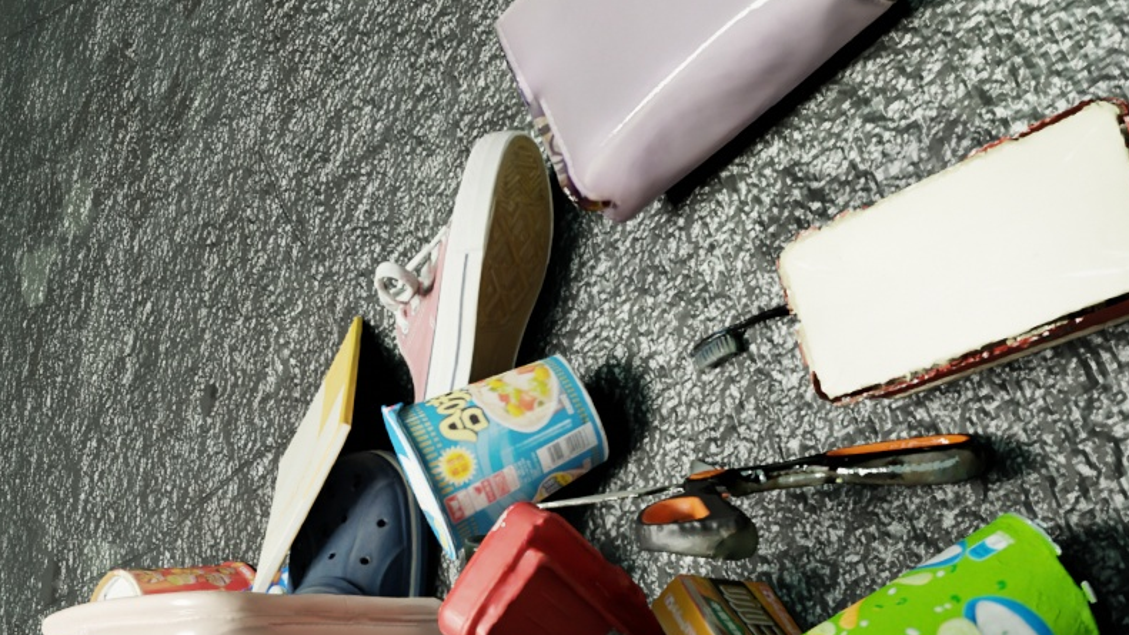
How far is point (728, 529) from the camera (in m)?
0.605
